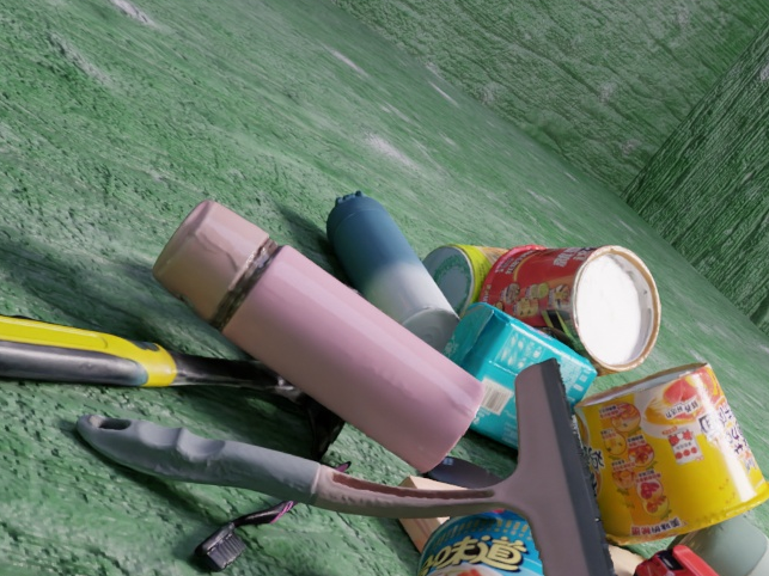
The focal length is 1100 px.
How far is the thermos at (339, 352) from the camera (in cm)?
64.8
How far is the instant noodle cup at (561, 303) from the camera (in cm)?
97.6
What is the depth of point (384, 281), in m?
0.926
